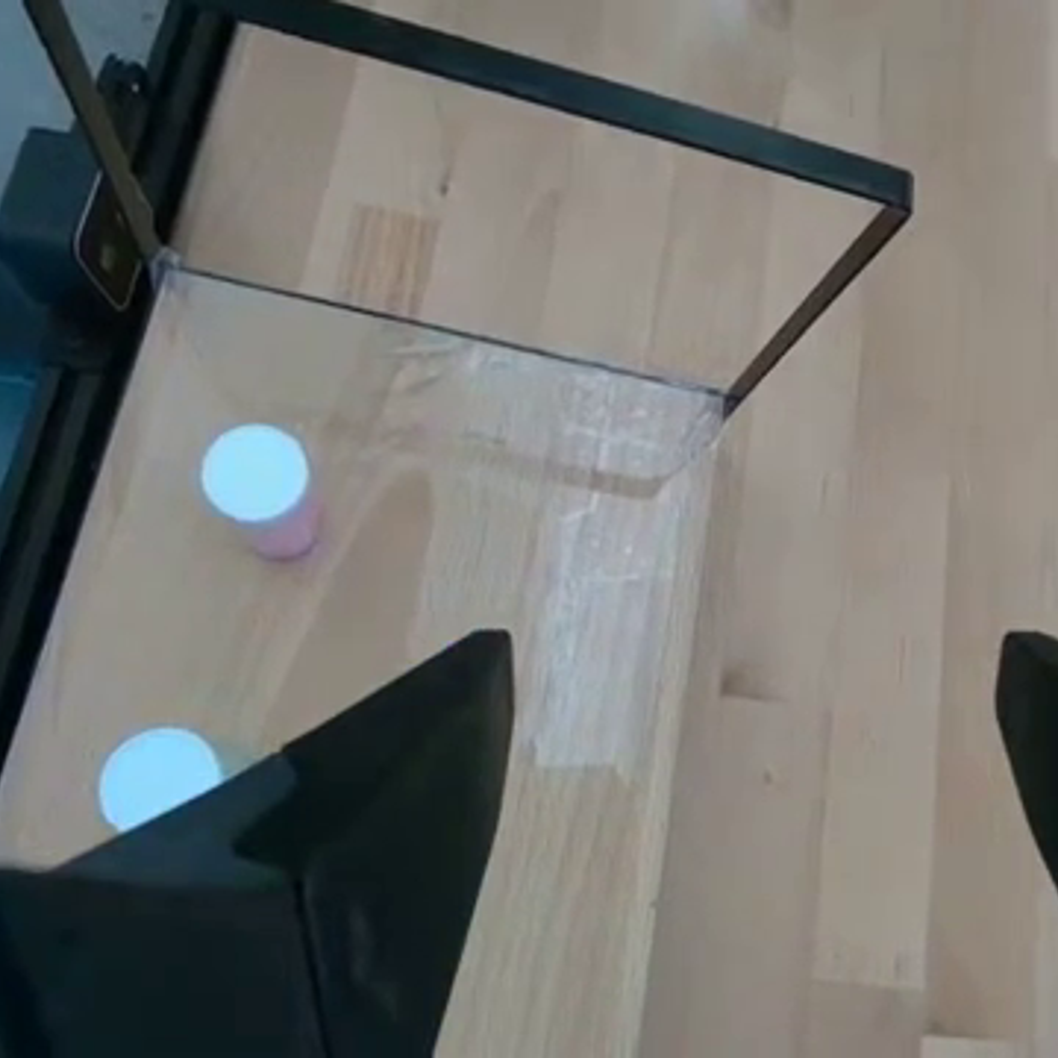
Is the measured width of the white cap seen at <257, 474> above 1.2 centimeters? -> Yes.
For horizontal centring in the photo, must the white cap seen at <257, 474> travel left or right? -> Right.
